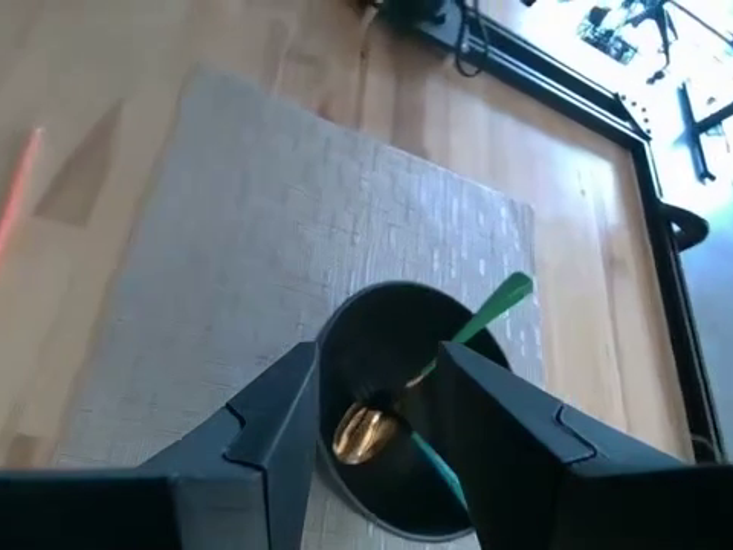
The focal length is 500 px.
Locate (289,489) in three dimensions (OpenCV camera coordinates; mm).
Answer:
(-11, 31, 71)

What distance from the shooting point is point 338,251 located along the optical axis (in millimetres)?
395

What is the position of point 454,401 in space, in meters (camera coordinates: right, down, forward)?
(0.016, 0.024, 0.094)

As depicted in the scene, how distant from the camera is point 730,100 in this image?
3.041 meters

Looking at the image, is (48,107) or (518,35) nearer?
(48,107)

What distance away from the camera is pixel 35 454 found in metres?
0.249

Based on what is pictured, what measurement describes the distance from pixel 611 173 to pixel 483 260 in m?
0.298

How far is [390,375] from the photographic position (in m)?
0.339

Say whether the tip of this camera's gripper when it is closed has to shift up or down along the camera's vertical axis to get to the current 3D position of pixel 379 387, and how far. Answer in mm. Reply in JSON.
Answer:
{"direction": "down", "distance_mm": 56}

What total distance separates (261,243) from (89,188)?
121 mm

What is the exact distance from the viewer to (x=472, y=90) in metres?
0.572

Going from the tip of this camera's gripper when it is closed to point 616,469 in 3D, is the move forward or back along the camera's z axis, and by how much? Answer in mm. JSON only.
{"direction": "back", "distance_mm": 52}

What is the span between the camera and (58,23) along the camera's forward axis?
0.349 meters

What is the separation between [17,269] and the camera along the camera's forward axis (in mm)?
277

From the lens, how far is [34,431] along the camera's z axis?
0.829 feet

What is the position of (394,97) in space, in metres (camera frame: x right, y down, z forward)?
(0.028, -0.179, 0.502)

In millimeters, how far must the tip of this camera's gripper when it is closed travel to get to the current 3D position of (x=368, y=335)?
219

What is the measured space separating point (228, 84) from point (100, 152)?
12.5 cm

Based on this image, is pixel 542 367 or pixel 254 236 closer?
pixel 254 236

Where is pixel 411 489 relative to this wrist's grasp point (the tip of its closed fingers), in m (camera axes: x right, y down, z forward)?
(0.024, 0.112, 0.195)

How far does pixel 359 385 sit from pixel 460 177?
0.261 meters

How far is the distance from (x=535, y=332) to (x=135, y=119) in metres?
0.386

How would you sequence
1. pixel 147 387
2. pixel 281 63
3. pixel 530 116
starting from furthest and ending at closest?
1. pixel 530 116
2. pixel 281 63
3. pixel 147 387

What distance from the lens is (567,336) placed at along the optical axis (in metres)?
0.491

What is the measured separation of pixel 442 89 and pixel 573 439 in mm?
533

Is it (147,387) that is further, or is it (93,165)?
(93,165)

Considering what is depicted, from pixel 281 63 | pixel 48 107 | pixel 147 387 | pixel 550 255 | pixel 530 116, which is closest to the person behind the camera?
pixel 147 387
